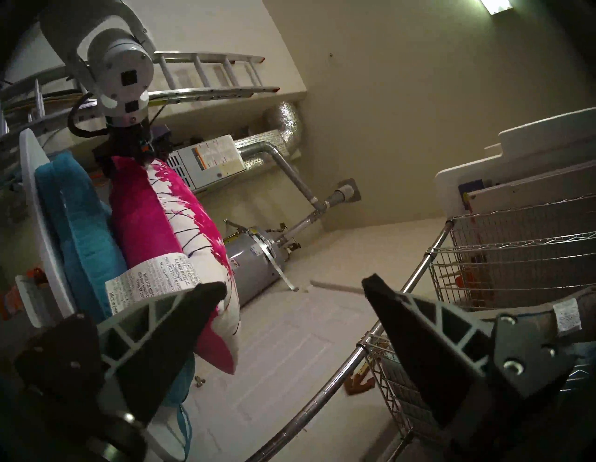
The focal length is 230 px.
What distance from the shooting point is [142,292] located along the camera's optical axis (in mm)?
200

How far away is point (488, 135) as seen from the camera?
1.474 meters

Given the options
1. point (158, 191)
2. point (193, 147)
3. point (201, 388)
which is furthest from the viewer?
point (193, 147)

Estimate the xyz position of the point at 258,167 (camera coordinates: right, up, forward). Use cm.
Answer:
(-38.7, 62.4, 241.0)

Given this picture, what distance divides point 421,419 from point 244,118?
2754mm

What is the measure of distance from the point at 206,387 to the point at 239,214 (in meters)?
1.771

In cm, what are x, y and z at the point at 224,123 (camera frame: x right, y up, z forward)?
(-73.7, 107.4, 230.6)

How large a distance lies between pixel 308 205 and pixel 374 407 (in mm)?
2673

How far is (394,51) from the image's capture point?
5.512ft

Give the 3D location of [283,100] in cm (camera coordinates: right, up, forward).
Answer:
(-12.4, 142.4, 249.3)

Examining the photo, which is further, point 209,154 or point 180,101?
point 209,154

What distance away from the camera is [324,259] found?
244.3cm

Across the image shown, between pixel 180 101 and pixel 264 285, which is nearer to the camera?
pixel 180 101

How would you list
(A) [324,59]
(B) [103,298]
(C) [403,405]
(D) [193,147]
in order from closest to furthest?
(B) [103,298] < (C) [403,405] < (D) [193,147] < (A) [324,59]

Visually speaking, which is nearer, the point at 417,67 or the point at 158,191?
the point at 158,191

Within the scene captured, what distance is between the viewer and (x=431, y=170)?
6.378 ft

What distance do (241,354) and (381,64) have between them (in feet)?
8.586

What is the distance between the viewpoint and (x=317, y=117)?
2.593 meters

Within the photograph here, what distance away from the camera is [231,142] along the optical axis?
196.9cm

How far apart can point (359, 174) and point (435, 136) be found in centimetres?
88.5

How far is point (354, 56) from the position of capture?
1.952 meters

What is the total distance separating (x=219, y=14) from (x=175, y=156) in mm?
1619

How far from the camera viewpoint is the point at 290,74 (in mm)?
2406
